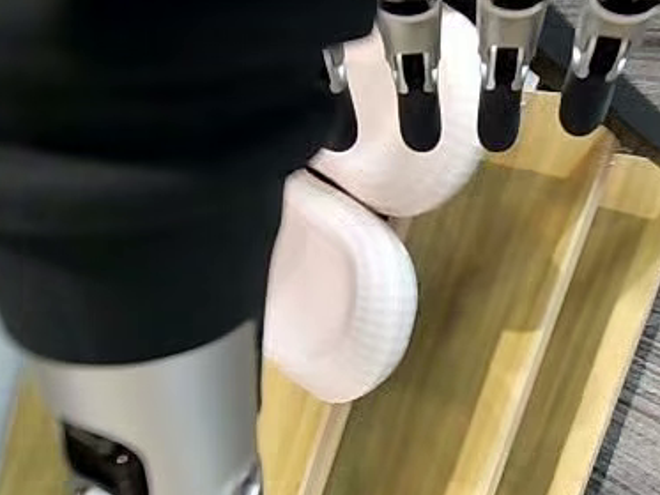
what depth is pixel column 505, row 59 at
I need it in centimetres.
14.0 centimetres
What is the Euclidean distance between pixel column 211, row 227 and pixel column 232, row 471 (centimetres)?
2.9 centimetres
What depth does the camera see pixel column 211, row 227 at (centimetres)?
5.0 centimetres
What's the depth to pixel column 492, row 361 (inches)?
15.4 inches
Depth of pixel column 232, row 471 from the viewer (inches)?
2.5 inches
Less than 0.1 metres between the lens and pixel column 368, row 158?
No
